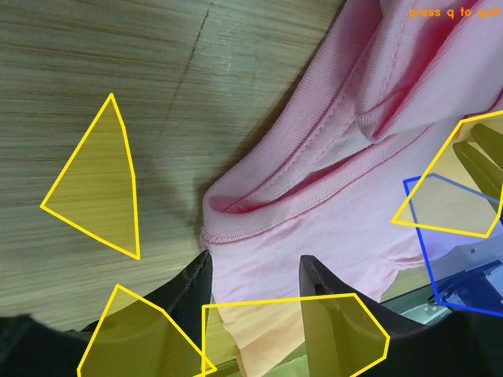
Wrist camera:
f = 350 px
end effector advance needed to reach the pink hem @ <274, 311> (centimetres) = 3.4
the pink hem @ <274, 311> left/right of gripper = right
